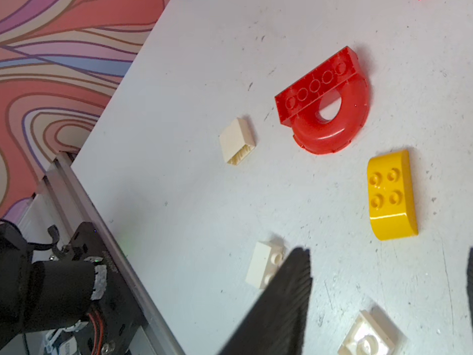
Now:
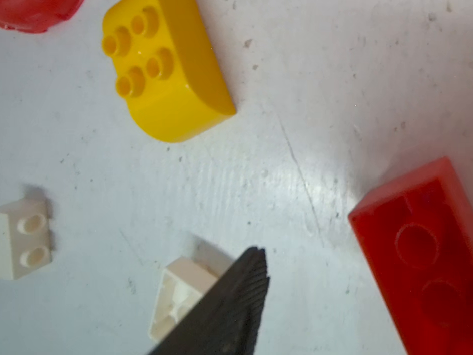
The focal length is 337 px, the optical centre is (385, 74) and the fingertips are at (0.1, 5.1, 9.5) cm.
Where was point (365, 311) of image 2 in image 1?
out of view
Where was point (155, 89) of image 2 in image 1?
[387, 209]
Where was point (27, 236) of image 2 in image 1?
[273, 265]
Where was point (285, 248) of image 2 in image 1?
[428, 327]
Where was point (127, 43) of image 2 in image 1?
[379, 182]
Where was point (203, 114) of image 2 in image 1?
[406, 230]
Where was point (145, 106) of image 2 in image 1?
[381, 217]
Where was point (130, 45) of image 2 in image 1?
[380, 183]
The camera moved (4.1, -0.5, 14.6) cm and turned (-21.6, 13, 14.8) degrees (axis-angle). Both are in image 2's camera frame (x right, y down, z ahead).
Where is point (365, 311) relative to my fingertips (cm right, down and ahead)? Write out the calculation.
In image 1: out of view, so can't triangulate
Depth by eye ~ 12.9 cm
Right of the camera ~ -0.8 cm
Down from the camera ~ 8.4 cm
From the fingertips = (right, down, depth) - fingertips = (-0.8, 8.4, 12.9) - (0.1, 5.1, 9.5) = (-0.9, 3.3, 3.4) cm
If I closed now, would that point be between the fingertips? no
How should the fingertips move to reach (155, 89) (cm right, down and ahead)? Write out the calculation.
In image 1: (387, 209)
Lens distortion: small
With the camera's turn undone = (387, 209) rotated by (21.6, -13, -14.8) degrees = (329, 82)
Parallax in x = 329 - 155 = 174 px
Pixels from centre = 329 - 385 = -56 px
Depth = (focal length * move right - pixels from centre * move ahead) / parallax = (337 * 4.1 - (-56) * 14.6) / 174 = (1381.7 - (-817.6)) / 174 = 2199.3 / 174 = 12.6 cm
Right of the camera = (x - centre x) * depth / focal length = (155 - 385) * 12.6 / 337 = -8.6 cm
Down from the camera = (y - centre y) * depth / focal length = (89 - 74) * 12.6 / 337 = 0.6 cm
From the fingertips = (right, down, depth) - fingertips = (-8.6, 0.6, 12.6) - (0.1, 5.1, 9.5) = (-8.7, -4.5, 3.1) cm
If I closed now, would that point be between the fingertips? no
